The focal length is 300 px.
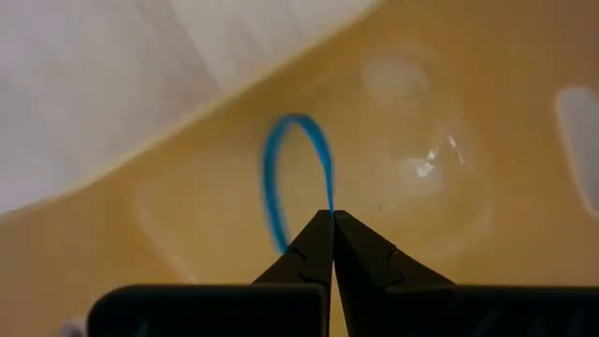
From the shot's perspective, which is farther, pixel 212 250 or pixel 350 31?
pixel 212 250

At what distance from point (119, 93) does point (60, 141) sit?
0.141ft

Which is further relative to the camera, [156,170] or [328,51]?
[156,170]

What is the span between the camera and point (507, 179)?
15.3 cm

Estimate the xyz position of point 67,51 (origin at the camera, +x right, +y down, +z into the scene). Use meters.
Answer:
(-0.105, -0.053, 0.135)

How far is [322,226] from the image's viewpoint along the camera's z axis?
0.297ft

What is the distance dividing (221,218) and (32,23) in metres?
0.120

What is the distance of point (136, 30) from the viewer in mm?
130

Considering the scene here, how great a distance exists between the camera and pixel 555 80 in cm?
13.2

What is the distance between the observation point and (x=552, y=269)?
16.6cm

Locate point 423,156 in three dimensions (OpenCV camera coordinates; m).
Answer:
(0.061, -0.007, 0.150)

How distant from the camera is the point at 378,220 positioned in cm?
16.1

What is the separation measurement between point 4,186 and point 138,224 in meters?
0.074

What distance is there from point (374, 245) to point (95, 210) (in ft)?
0.501

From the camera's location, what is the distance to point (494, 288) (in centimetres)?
3.5

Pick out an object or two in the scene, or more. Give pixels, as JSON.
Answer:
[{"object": "blue rubber band", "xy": [299, 178]}]

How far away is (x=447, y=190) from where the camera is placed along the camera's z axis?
0.157m

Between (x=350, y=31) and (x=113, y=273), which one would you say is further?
(x=113, y=273)
